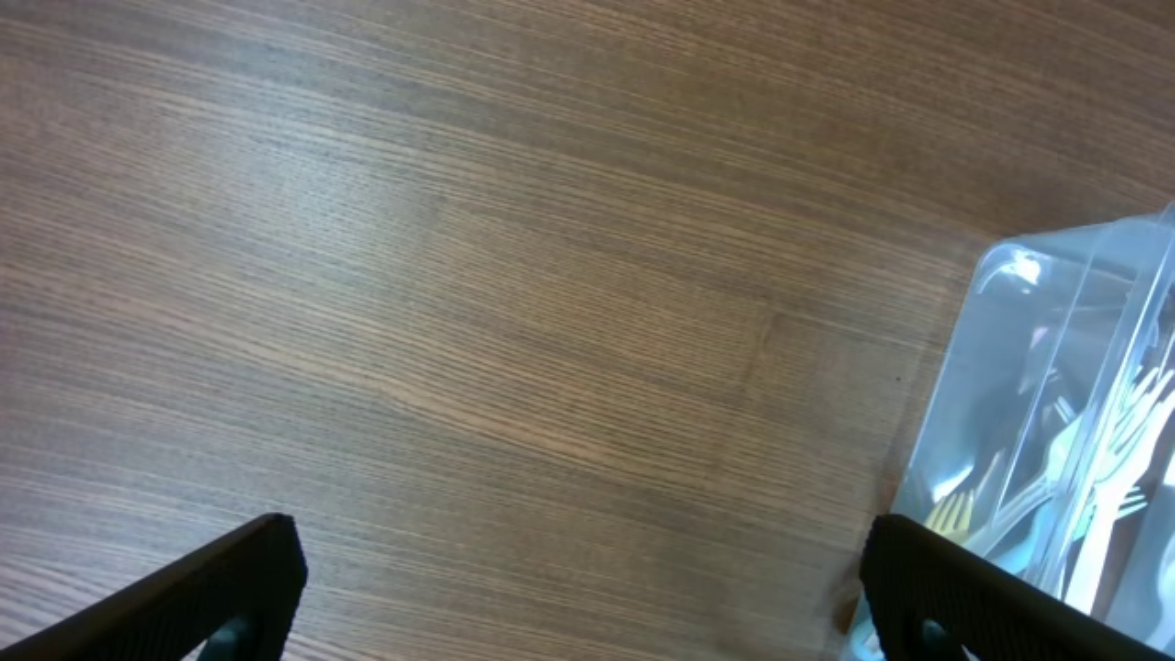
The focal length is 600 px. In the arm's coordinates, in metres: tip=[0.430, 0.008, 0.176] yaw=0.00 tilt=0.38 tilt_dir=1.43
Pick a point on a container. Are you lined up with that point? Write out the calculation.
Container: pixel (1041, 437)
Where the gripper would land: (563, 372)
Error right in the image: about 0.244 m
Error up in the image: about -0.033 m
Image right, in the arm's axes = (cos(yaw), sin(yaw)) = (cos(0.00), sin(0.00)) = (1.000, 0.000)
Image up, in the arm's axes = (-sin(yaw), cos(yaw)) = (0.000, 1.000)
Move = error right * image right + error up * image up = 0.244 * (1.000, 0.000) + (-0.033) * (0.000, 1.000) = (0.244, -0.033) m
Goal = tip + move = (0.430, 0.008) + (0.244, -0.033) = (0.674, -0.025) m
Length of the move = sqrt(0.244^2 + (-0.033)^2) = 0.246 m
Lined up (within 0.02 m)? 0.246 >= 0.02, so no
